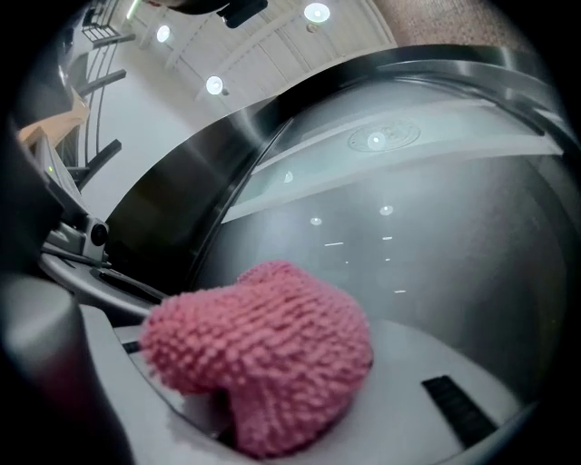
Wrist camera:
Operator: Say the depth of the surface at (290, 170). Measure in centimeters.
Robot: 29.0
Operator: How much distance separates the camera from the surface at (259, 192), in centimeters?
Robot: 31.0
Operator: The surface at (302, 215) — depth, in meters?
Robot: 0.185
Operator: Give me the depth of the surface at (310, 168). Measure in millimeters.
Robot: 248
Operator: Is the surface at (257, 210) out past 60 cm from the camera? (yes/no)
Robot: no
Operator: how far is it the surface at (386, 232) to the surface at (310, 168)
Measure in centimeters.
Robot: 19.2
